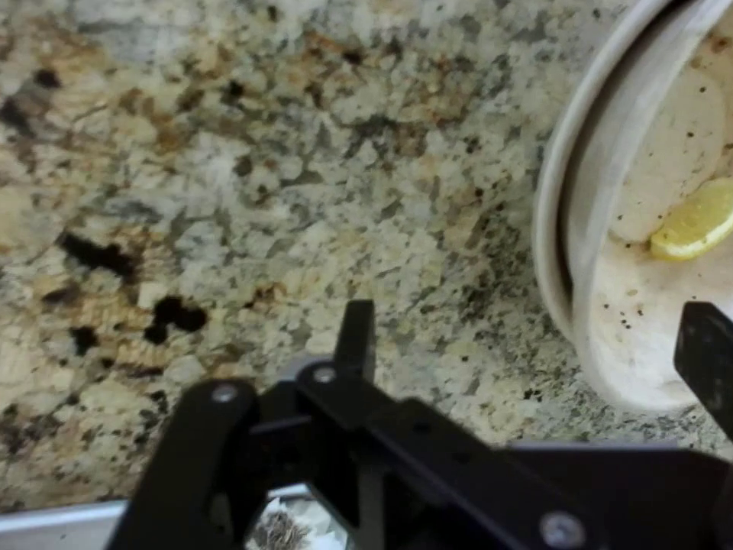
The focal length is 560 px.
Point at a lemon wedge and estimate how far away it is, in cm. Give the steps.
Position in the image: (702, 220)
Endpoints: (682, 200), (718, 243)
Size in the image = √((718 − 682)² + (243 − 200)²) = 56 px
Physical size ≈ 2.9 cm
Distance = focal length × physical size / size in the image = 560 × 2.9 / 56 = 29.0 cm
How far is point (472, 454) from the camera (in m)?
0.085
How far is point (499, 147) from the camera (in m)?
0.257
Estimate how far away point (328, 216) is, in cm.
24.8
